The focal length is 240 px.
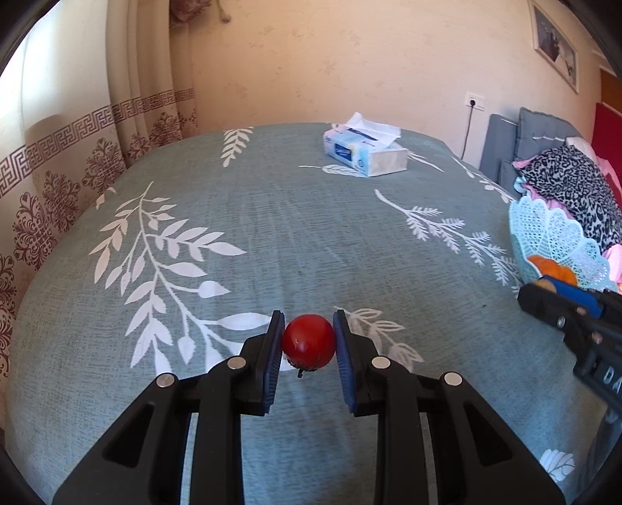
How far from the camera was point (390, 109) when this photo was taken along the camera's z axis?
3.261ft

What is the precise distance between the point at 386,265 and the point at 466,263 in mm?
95

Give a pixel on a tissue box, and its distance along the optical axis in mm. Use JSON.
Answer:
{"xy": [366, 154], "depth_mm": 320}

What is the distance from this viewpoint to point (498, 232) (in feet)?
0.837

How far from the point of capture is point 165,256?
21.7cm

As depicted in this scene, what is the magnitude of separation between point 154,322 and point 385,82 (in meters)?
1.272

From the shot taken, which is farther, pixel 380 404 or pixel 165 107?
pixel 165 107

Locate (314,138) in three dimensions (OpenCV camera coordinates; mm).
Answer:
(13, -242, 446)

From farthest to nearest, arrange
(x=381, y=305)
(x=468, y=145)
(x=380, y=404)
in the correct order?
(x=468, y=145) → (x=381, y=305) → (x=380, y=404)

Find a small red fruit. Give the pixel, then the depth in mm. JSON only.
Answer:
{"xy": [309, 341], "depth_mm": 103}

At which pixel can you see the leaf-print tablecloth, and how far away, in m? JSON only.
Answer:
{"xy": [272, 233], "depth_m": 0.244}

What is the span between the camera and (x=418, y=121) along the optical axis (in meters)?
1.042

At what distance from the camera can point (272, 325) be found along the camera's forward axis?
0.347 feet

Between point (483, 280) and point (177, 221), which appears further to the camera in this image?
point (177, 221)

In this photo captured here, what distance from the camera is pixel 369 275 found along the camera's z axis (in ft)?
0.672

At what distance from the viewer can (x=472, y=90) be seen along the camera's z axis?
0.902 m

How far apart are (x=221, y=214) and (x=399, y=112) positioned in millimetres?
1161

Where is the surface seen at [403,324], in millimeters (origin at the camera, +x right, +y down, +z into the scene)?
(72, 52, 167)

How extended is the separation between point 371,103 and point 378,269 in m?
1.101

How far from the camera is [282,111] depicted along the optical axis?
0.950 m
